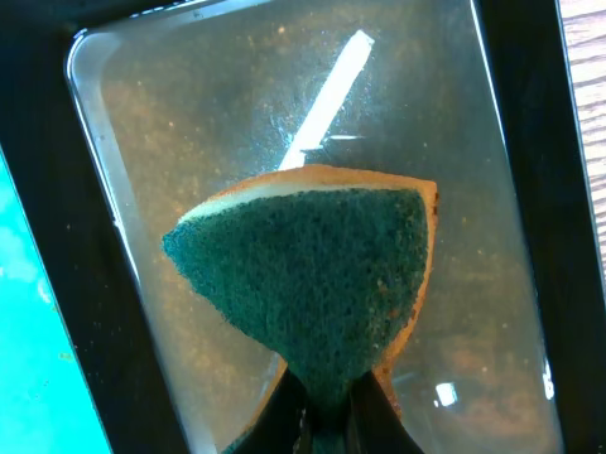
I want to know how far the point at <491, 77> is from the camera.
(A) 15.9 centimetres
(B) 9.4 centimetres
A
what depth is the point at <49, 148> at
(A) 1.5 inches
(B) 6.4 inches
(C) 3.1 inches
B
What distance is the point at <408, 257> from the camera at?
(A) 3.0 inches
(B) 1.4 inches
A
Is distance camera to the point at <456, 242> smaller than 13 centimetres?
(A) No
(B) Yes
A
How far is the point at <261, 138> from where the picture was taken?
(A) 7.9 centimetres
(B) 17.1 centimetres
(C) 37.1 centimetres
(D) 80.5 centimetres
B
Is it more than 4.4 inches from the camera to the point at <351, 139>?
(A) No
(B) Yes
B
